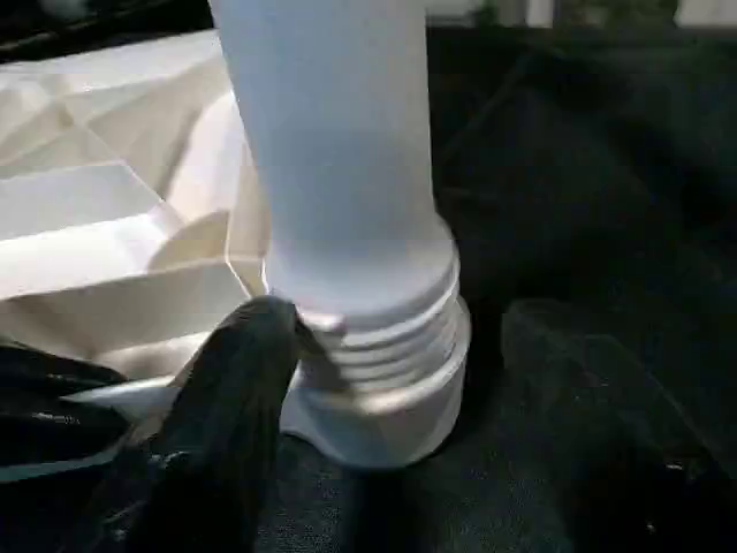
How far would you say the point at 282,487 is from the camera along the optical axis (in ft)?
0.46

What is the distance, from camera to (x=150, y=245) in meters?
0.25

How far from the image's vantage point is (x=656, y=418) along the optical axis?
70 mm

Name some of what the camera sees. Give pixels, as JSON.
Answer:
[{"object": "tall white tapered tube leg", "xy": [335, 173]}]

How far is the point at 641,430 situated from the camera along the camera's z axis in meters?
0.07

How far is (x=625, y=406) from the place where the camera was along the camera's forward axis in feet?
0.24

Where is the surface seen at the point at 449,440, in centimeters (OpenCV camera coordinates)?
(2.6, 5.1, 14.5)

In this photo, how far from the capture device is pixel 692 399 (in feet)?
0.47

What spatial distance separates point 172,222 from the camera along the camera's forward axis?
26.7 centimetres

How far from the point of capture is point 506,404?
15.3cm
